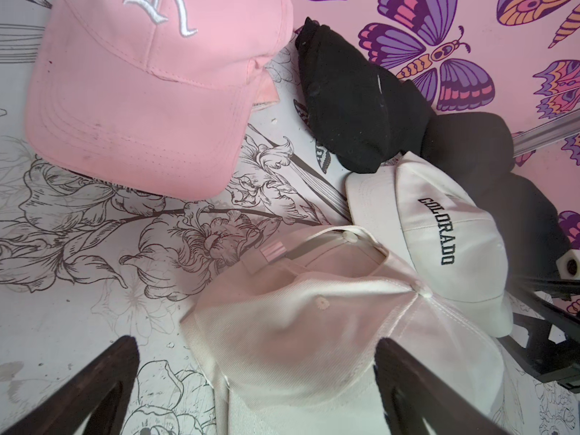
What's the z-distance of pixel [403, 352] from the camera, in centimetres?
9.4 cm.

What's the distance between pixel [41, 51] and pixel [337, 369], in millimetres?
277 mm.

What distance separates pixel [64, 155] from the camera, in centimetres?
13.0 cm.

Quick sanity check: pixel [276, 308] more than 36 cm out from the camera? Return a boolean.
False

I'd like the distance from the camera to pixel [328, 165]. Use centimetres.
31.5 cm.

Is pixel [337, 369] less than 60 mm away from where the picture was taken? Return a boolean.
False

